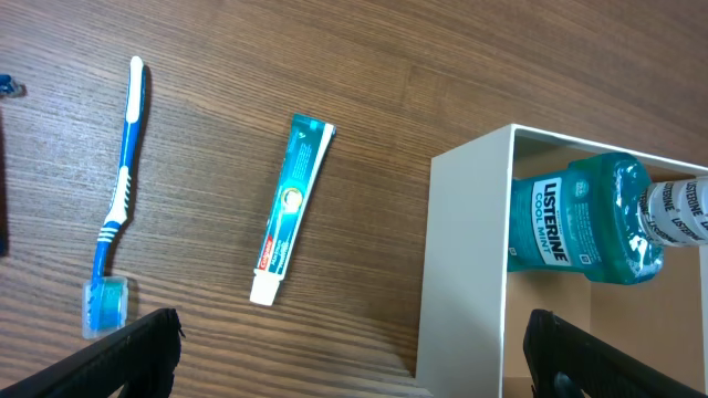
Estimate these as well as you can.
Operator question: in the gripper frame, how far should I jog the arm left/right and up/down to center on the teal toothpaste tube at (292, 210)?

44 mm to the left; 48 mm down.

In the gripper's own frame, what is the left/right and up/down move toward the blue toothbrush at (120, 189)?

154 mm to the left; 25 mm down.

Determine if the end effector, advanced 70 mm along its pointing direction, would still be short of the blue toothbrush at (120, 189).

Yes.

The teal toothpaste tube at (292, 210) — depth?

~257 mm.

